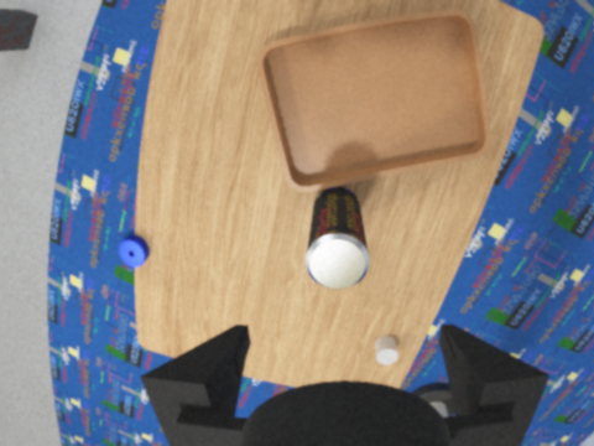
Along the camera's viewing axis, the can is 30 cm out.
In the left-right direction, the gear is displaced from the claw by 27 cm left.
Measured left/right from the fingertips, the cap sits 5 cm right.
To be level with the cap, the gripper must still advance 26 cm.
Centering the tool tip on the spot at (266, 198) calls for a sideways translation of 9 cm left.
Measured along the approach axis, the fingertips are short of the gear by 26 cm.
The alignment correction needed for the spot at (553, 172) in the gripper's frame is 26 cm right and 2 cm up.
